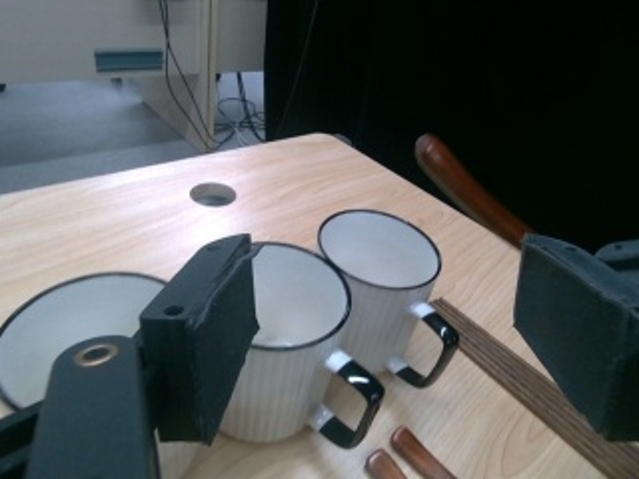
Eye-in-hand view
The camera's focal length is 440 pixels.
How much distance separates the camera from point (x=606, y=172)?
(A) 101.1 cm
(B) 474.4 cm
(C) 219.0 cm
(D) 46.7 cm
A

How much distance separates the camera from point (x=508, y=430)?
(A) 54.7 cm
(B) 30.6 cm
B

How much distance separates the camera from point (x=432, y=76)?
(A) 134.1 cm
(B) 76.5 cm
A

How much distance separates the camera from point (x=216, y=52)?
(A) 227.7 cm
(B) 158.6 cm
B

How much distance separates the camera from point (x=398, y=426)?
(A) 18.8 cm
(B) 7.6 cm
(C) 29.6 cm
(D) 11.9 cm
C

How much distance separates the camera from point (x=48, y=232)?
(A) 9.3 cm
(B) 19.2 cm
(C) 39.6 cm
C

